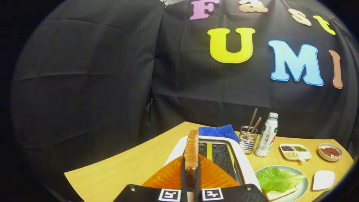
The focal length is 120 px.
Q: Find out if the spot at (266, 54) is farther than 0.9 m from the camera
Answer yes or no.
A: no
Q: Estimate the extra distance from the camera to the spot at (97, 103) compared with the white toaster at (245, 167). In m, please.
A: 0.535
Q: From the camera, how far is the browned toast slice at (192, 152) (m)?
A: 0.129
